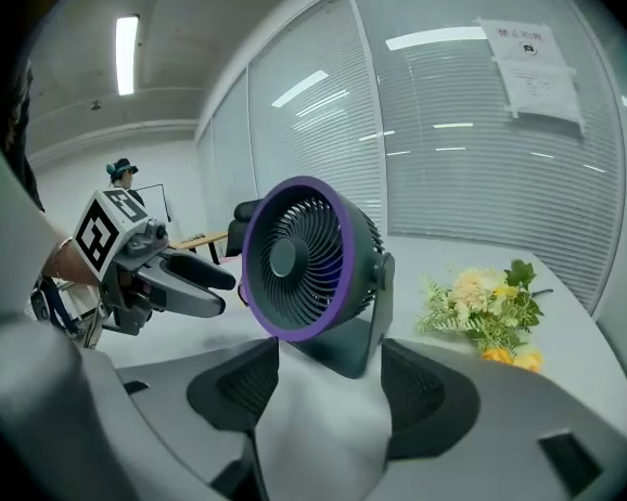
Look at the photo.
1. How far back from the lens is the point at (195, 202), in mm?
Around 2848 mm.
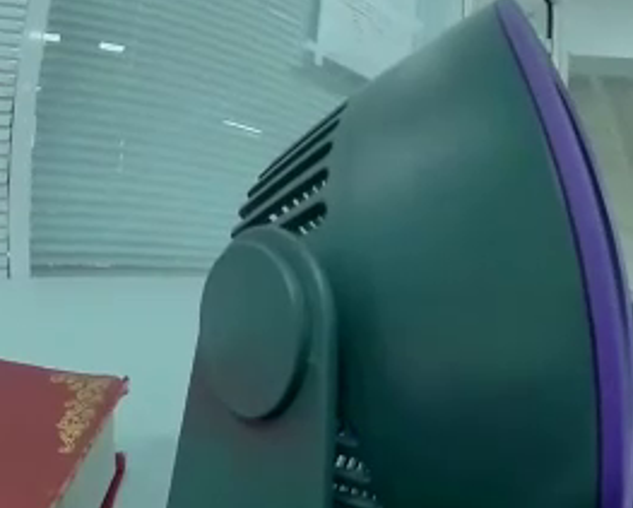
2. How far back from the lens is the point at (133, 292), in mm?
Around 491 mm.
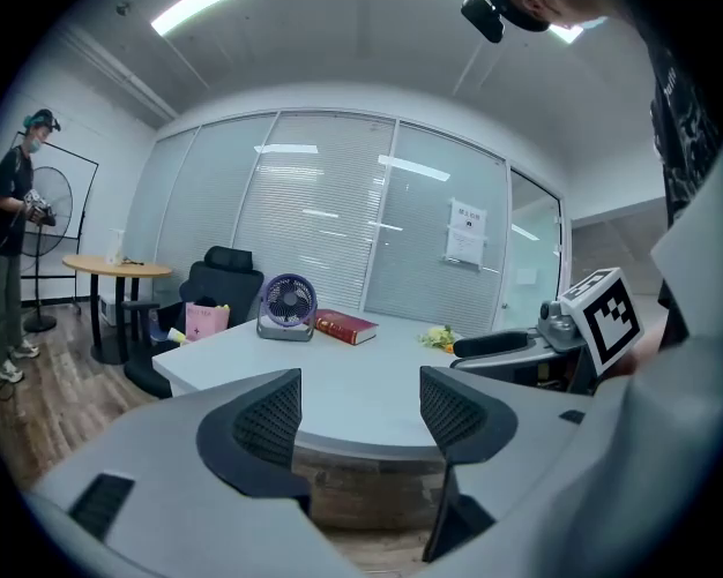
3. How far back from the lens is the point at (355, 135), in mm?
Around 1170 mm.
